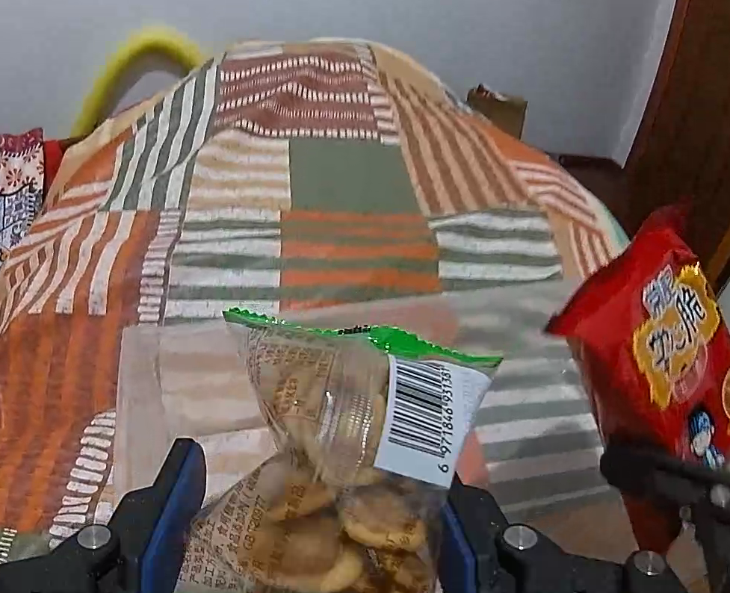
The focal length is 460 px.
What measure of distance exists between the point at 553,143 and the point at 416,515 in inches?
85.16

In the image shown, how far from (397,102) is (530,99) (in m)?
1.517

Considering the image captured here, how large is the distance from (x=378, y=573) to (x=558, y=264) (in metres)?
0.342

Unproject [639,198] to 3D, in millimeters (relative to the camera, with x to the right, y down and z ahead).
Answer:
(1369, -503, 1954)

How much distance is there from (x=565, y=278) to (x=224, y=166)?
308 mm

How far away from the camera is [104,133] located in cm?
59.8

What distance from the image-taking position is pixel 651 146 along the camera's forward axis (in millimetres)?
1820

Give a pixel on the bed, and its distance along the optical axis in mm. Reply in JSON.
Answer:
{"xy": [234, 269], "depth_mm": 302}

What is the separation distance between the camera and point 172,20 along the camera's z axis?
42.81 inches

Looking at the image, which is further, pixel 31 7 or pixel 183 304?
pixel 31 7

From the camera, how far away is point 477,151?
1.522 ft

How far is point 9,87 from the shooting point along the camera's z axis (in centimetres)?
97.7

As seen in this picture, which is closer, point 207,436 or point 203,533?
point 203,533

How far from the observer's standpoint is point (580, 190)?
48.9 centimetres

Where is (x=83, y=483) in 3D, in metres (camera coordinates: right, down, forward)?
(-0.134, 0.089, 0.177)

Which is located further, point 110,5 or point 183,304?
point 110,5

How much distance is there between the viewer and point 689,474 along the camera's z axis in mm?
107

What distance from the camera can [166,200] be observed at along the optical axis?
1.122ft
